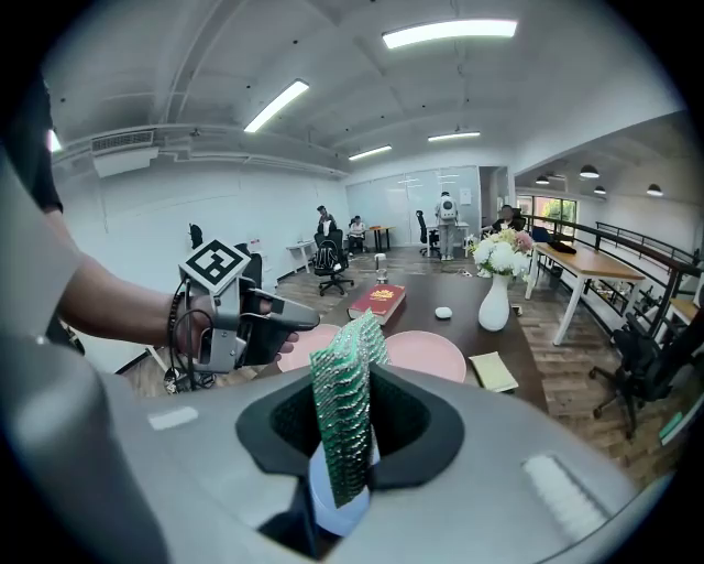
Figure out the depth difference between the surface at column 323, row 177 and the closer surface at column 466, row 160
Approx. 1.39m.
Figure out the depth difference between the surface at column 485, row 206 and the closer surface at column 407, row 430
Approx. 3.58m.
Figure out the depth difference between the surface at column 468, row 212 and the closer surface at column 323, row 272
Approx. 1.28m.
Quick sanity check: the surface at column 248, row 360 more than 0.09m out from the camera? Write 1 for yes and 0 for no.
1
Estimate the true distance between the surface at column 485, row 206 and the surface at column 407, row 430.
Approx. 5.58m.
